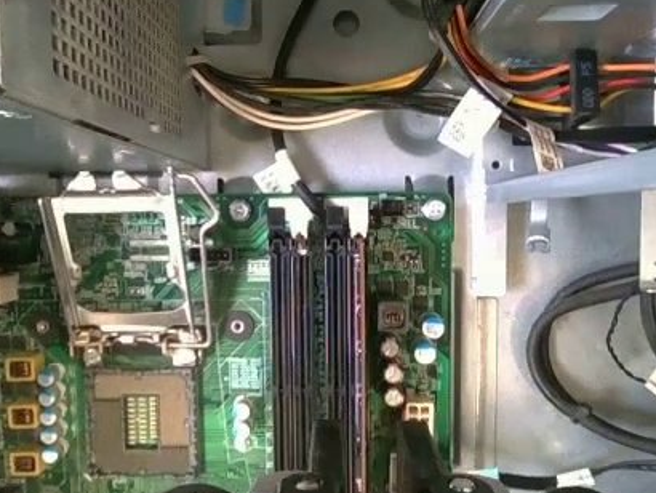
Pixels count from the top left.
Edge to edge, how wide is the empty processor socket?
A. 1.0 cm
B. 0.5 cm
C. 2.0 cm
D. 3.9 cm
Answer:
D.
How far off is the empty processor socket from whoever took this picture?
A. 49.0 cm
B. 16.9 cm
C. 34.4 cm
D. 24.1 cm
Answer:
D.
